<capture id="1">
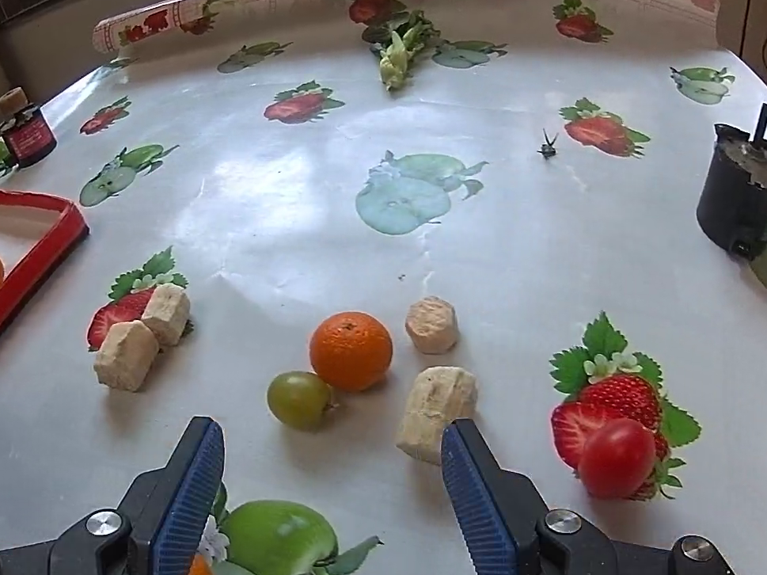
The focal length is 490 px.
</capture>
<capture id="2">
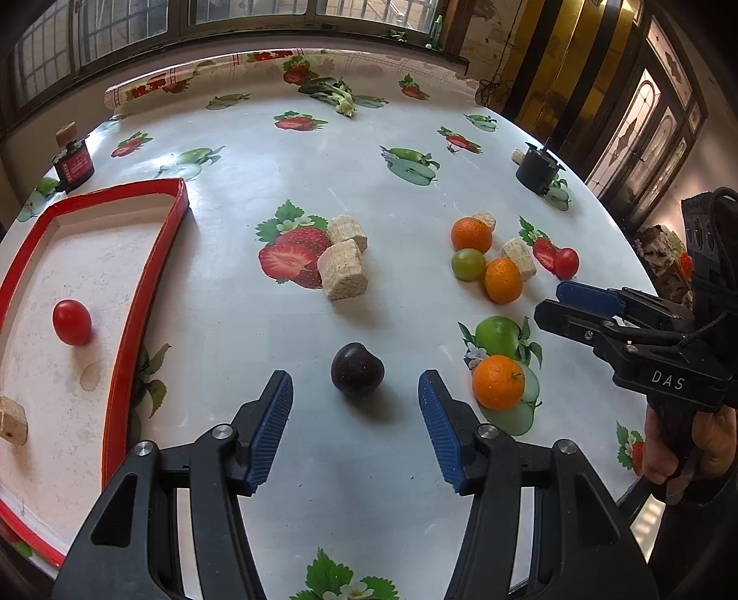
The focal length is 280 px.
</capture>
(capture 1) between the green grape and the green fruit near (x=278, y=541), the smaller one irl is the green grape.
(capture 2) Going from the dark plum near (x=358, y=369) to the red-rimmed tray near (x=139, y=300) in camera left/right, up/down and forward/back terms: 5.1 in to the left, 1.4 in up and 0.3 in back.
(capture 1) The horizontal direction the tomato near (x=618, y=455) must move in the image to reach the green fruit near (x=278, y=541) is left.
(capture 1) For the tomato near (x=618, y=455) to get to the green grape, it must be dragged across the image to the left.
